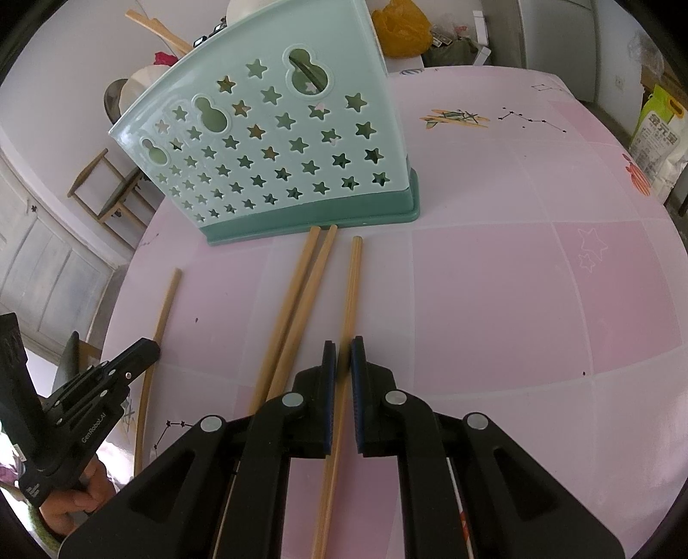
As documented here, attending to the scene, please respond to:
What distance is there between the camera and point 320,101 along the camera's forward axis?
4.02 inches

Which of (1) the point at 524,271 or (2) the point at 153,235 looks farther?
(2) the point at 153,235

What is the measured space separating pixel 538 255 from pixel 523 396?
80 millimetres

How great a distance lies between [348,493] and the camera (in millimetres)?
94

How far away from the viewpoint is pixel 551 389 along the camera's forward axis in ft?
0.281

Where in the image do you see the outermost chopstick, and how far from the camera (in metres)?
[353,283], 0.149 metres

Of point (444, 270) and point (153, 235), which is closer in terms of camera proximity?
point (444, 270)

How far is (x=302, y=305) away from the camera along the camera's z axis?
15.2 centimetres

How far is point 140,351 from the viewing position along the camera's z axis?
156mm

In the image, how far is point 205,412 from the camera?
139 mm

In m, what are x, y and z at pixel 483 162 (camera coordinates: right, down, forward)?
(0.111, -0.095, 0.168)

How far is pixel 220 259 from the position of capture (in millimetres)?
209

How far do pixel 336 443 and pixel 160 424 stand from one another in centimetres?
14.2

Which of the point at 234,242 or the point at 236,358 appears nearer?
the point at 236,358

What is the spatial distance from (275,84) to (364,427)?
142 mm

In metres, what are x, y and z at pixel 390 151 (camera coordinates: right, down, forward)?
(0.026, -0.069, 0.124)

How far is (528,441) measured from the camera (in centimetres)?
7.8

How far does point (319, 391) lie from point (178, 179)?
6.80 inches

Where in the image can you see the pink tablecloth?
(516, 279)
